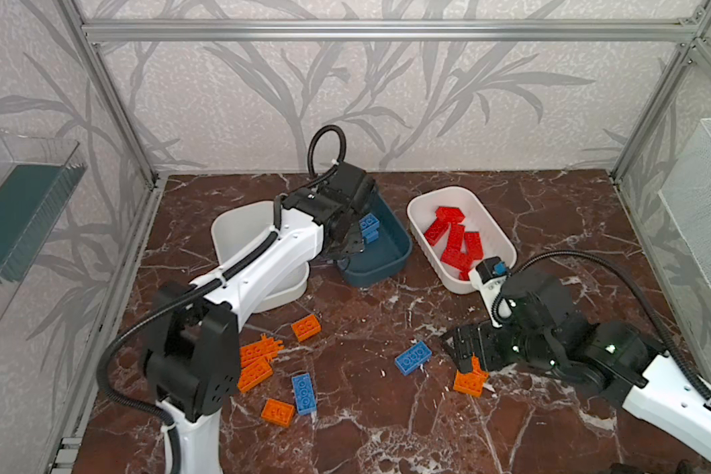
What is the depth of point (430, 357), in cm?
92.1
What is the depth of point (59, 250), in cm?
93.1
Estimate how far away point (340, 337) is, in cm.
95.5
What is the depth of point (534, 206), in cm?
117.1
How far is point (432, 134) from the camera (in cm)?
119.2
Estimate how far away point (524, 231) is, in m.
1.125
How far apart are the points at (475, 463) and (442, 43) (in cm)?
78.3
